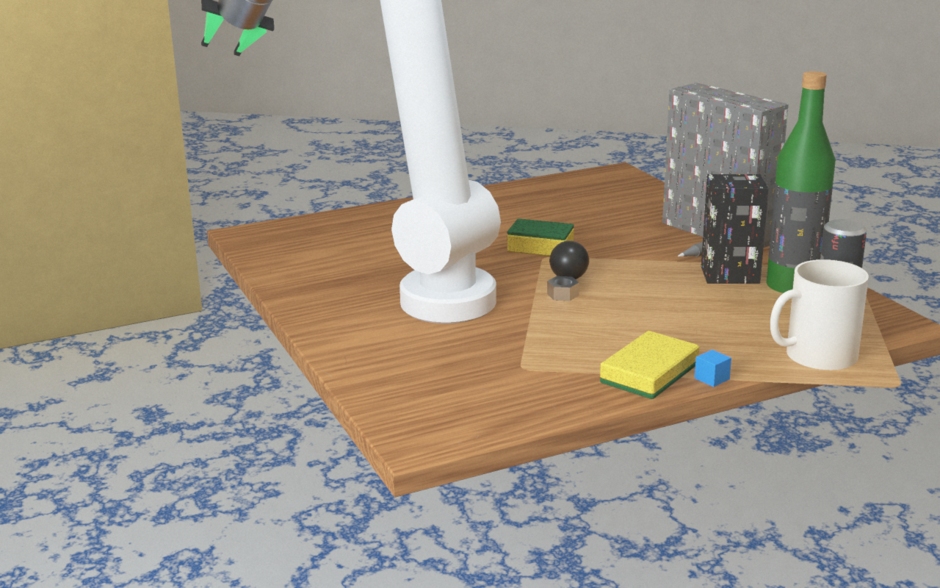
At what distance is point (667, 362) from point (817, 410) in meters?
1.645

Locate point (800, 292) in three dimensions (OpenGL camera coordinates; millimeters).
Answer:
(398, 1, -1485)

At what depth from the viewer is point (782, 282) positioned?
1.708 metres

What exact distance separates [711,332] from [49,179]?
2.197 metres

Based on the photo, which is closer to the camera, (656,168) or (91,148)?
(91,148)

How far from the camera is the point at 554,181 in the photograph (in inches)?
85.42

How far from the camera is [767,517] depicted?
101.24 inches

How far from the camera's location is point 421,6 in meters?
1.527

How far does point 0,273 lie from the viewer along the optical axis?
3.273 m

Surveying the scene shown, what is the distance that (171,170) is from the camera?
11.054 ft

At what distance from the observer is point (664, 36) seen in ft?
16.322

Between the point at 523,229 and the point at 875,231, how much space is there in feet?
8.353

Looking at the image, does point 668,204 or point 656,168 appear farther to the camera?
point 656,168

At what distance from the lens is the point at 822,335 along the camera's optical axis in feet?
4.870

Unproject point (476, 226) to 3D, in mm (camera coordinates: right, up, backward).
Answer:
(8, 89, -1619)

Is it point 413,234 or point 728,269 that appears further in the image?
point 728,269

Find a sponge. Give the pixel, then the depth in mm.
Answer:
(649, 364), 1461 mm

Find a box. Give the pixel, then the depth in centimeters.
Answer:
(717, 147), 184.2 centimeters

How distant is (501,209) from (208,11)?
58.4cm
